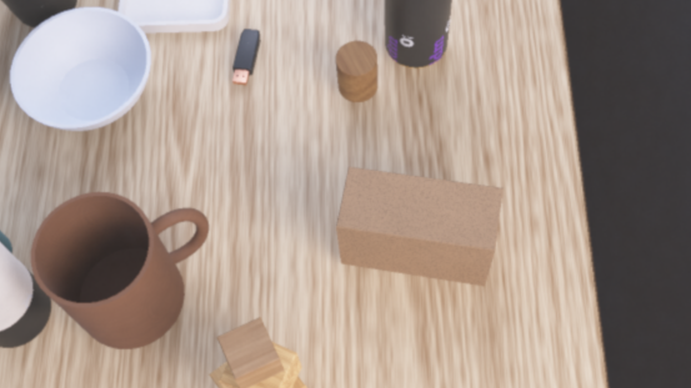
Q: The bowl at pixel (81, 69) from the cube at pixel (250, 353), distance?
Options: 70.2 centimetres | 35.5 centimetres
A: 35.5 centimetres
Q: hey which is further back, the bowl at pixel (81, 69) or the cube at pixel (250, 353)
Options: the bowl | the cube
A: the bowl
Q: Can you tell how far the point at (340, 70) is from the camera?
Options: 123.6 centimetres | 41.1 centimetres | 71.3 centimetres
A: 71.3 centimetres
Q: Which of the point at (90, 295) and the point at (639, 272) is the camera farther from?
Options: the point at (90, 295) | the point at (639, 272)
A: the point at (639, 272)
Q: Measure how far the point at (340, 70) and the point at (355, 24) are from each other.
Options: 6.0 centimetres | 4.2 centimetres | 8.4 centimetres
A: 8.4 centimetres
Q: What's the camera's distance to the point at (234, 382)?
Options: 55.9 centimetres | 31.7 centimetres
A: 55.9 centimetres
